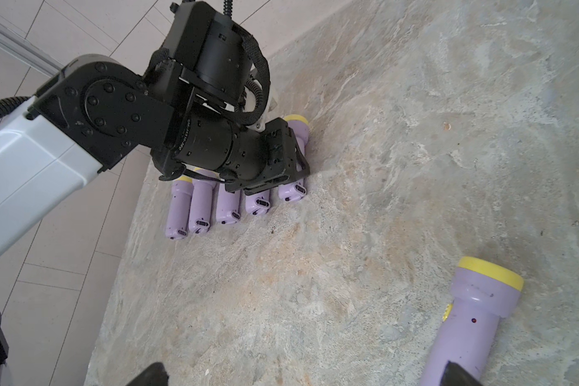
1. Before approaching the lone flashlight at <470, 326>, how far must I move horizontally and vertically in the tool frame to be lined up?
Move 13.2cm right and 8.1cm down.
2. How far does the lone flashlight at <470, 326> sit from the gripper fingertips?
About 18.3cm from the lone flashlight at <470, 326>.
